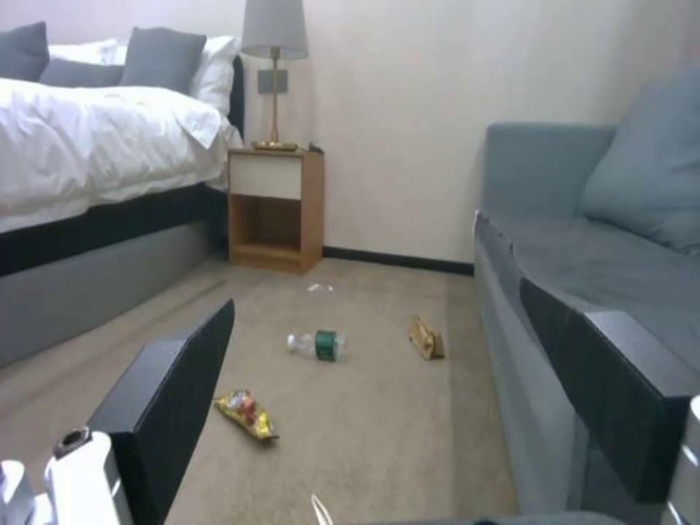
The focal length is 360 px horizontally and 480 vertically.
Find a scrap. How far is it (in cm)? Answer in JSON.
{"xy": [426, 338], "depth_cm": 110.8}
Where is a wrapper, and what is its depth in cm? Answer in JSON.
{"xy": [246, 413], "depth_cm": 80.8}
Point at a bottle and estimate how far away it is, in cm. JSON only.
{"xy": [319, 343], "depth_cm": 104.2}
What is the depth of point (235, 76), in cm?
195.0
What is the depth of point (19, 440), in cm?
72.0
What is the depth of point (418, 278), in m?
1.79
